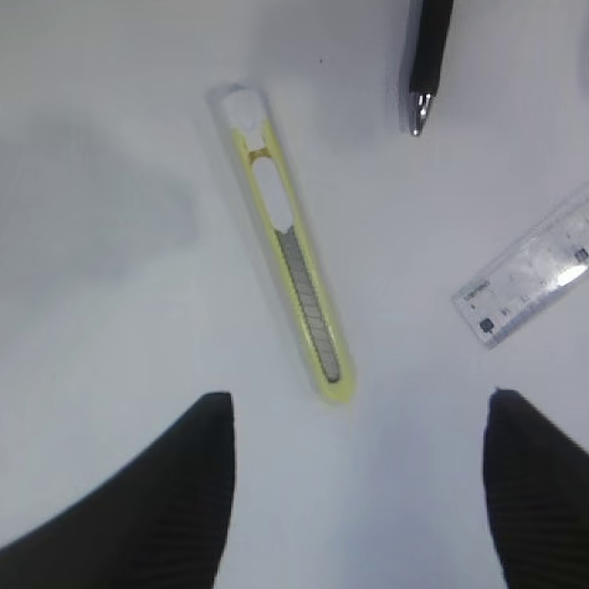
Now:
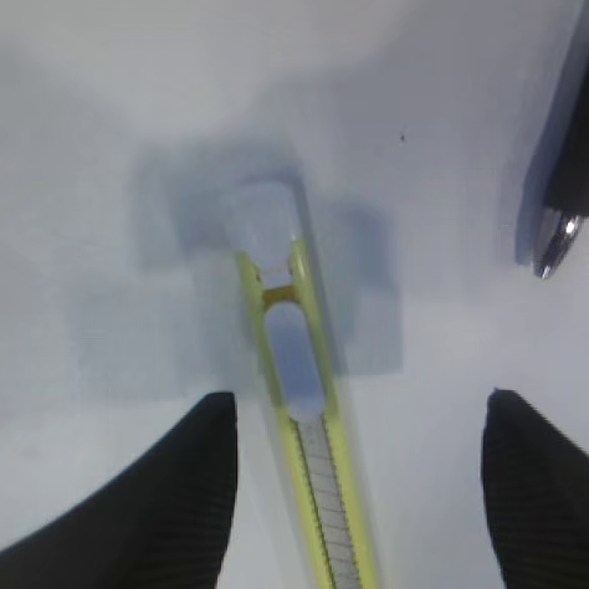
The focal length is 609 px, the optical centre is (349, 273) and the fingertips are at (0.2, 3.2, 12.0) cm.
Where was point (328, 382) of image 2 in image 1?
[294, 206]
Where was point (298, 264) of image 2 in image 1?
[268, 134]
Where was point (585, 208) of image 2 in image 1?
[431, 88]
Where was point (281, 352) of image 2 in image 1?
[263, 186]
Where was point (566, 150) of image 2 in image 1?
[416, 56]
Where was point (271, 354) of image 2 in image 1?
[258, 189]
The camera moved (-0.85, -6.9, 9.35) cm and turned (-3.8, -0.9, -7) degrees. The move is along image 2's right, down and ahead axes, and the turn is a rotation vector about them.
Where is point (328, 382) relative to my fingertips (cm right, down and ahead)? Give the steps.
In image 1: (294, 206)
Lens distortion: small
Corrected for the turn = (294, 206) rotated by (3.8, 0.9, 7) degrees = (314, 159)
Parallax in y = 159 - 382 = -223 px
Pixels from centre = 159 - 273 = -114 px
Depth = (focal length × move down - pixels from centre × move ahead) / parallax = (609 × (-6.9) - (-114) × 9.35) / (-223) = (-4202.1 - (-1065.9)) / (-223) = -3136.2 / (-223) = 14.1 cm
Right of the camera = (x - centre x) × depth / focal length = (328 - 349) × 14.1 / 609 = -0.5 cm
Down from the camera = (y - centre y) × depth / focal length = (382 - 273) × 14.1 / 609 = 2.5 cm
Offset = (right, down, depth) - fingertips = (-0.5, 2.5, 14.1) - (0.2, 3.2, 12.0) = (-0.7, -0.7, 2.1) cm
Between the fingers? no
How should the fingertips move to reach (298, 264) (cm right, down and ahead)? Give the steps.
In image 1: (268, 134)
Lens distortion: small
Corrected for the turn = (268, 134) rotated by (3.8, 0.9, 7) degrees = (297, 83)
Parallax in y = 83 - 264 = -181 px
Pixels from centre = 83 - 273 = -190 px
Depth = (focal length × move down - pixels from centre × move ahead) / parallax = (609 × (-6.9) - (-190) × 9.35) / (-181) = (-4202.1 - (-1776.5)) / (-181) = -2425.6 / (-181) = 13.4 cm
Right of the camera = (x - centre x) × depth / focal length = (298 - 349) × 13.4 / 609 = -1.1 cm
Down from the camera = (y - centre y) × depth / focal length = (264 - 273) × 13.4 / 609 = -0.2 cm
Offset = (right, down, depth) - fingertips = (-1.1, -0.2, 13.4) - (0.2, 3.2, 12.0) = (-1.3, -3.4, 1.4) cm
Between the fingers? no
